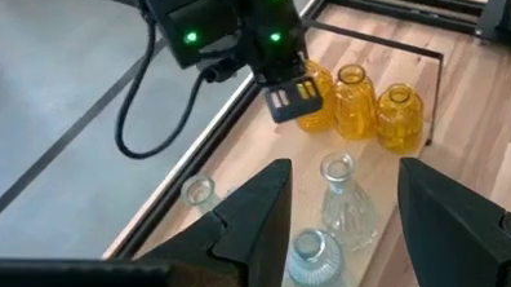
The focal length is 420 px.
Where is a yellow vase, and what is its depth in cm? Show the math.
Position in the image: (400, 114)
Opposite edges: (377, 118), (422, 118)
Span in the image = 422 - 377 = 45 px
Physical span: about 5.8 cm
Distance from the camera = focal length * physical span / span in the image = 420 * 5.8 / 45 = 54.1 cm
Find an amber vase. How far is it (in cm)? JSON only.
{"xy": [325, 120], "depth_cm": 60.8}
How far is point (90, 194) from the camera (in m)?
1.699
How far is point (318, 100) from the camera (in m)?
0.430
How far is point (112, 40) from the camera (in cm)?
235.0
